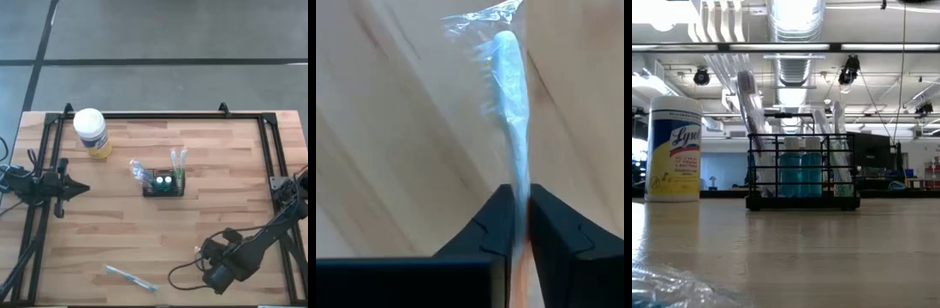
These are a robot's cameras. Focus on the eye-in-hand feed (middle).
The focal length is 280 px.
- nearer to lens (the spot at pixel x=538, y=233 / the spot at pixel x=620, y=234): The spot at pixel x=538, y=233.
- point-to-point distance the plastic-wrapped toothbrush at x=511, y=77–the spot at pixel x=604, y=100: 4.3 centimetres.
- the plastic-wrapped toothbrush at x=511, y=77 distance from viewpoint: 11.6 centimetres.
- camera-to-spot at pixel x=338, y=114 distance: 12.9 centimetres.
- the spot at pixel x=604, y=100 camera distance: 11.9 centimetres.
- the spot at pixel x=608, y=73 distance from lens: 11.7 centimetres.
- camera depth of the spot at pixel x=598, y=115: 12.0 centimetres.
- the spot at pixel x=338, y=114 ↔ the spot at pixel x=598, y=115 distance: 11.6 centimetres.
